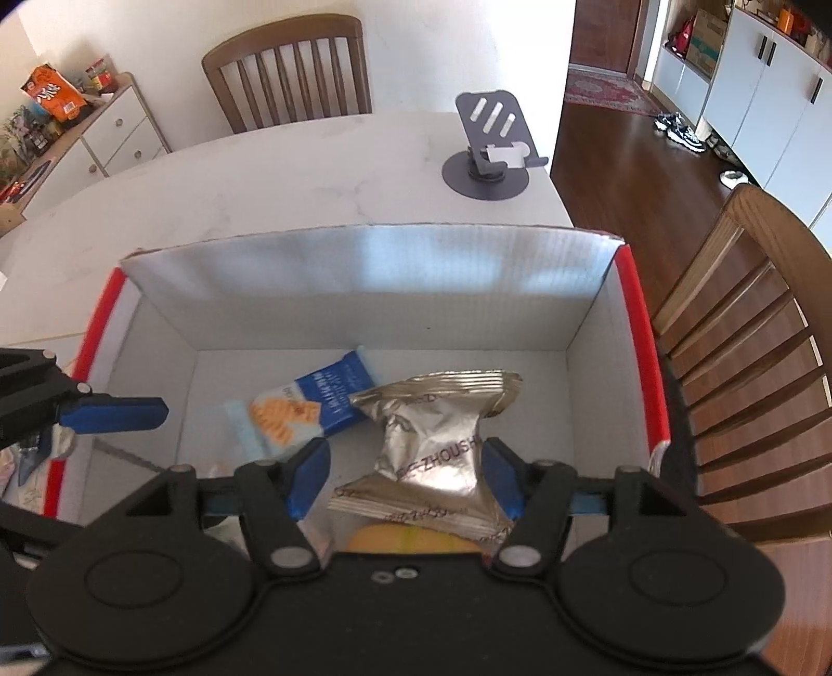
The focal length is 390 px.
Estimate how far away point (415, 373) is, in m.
0.231
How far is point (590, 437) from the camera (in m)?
0.182
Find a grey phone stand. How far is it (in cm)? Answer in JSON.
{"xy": [492, 146], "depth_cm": 25.3}
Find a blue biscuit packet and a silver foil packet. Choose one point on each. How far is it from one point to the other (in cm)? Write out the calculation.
Blue biscuit packet: pixel (307, 401), depth ≈ 20.4 cm
Silver foil packet: pixel (437, 442), depth ≈ 17.4 cm
Offset in the image plane ≈ 6.9 cm
Depth offset = 20.4 - 17.4 = 3.0 cm
Total distance = √(offset in the image plane² + depth offset²) = √(6.9² + 3.0²) = 7.5 cm
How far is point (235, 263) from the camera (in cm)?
17.3
